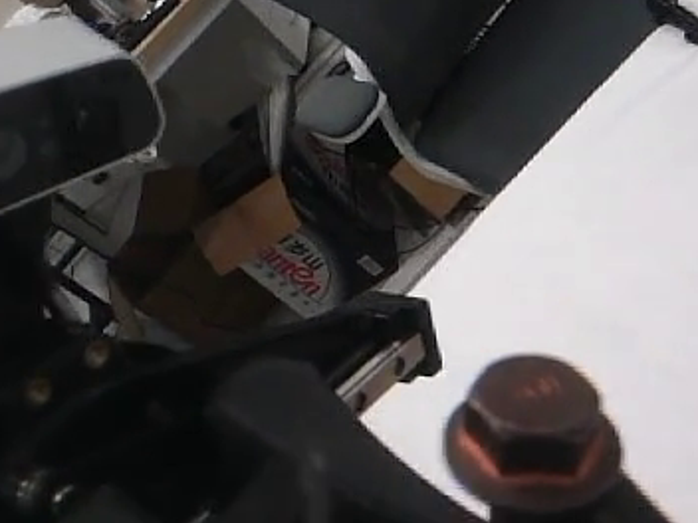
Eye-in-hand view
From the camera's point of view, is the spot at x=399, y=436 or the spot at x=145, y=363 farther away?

the spot at x=399, y=436

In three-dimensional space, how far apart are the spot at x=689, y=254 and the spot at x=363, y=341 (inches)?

about 15.2 inches

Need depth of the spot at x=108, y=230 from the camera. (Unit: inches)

about 91.5 inches

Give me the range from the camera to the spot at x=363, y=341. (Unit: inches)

about 8.7 inches

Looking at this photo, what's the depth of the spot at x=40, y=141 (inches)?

about 7.1 inches

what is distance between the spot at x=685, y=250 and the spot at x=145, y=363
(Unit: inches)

about 17.4 inches

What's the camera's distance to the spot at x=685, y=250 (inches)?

about 22.0 inches

